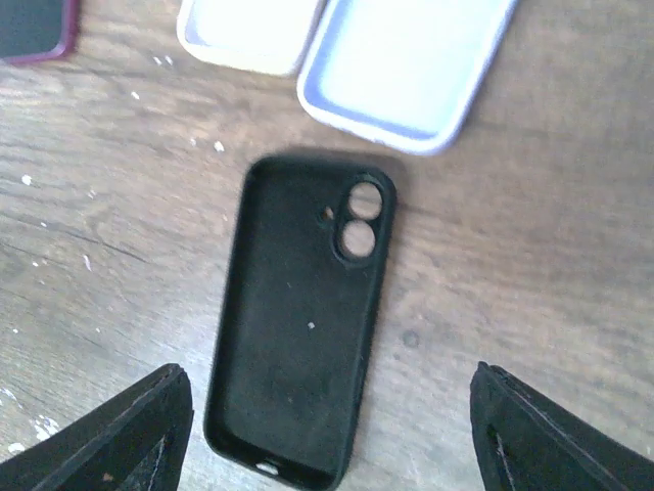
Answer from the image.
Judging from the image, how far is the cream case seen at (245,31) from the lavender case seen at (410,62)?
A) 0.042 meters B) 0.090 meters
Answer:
B
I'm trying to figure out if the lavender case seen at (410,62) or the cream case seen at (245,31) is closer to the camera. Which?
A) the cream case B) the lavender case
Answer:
B
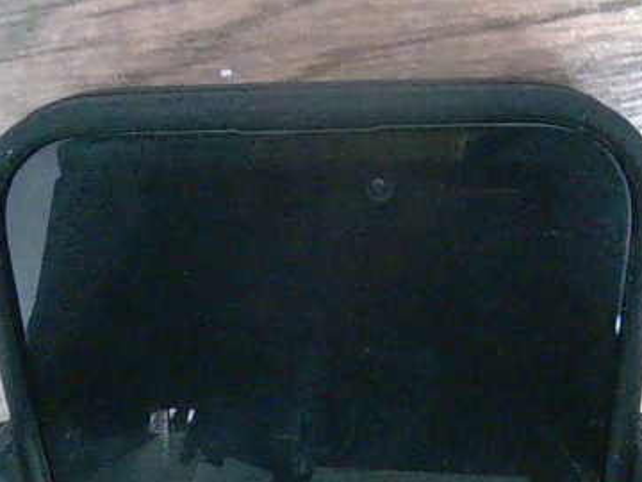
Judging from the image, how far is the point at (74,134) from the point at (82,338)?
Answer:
0.024 meters
